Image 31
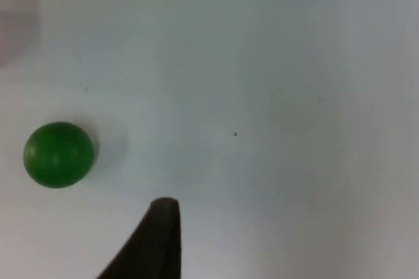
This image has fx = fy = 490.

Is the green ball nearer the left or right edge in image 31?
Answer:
left
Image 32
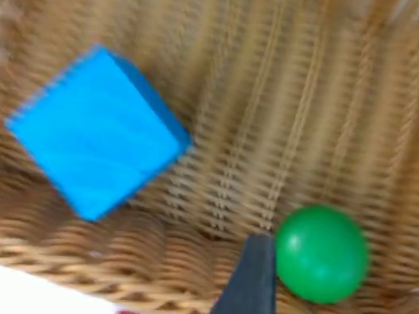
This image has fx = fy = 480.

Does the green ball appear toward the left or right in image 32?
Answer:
right
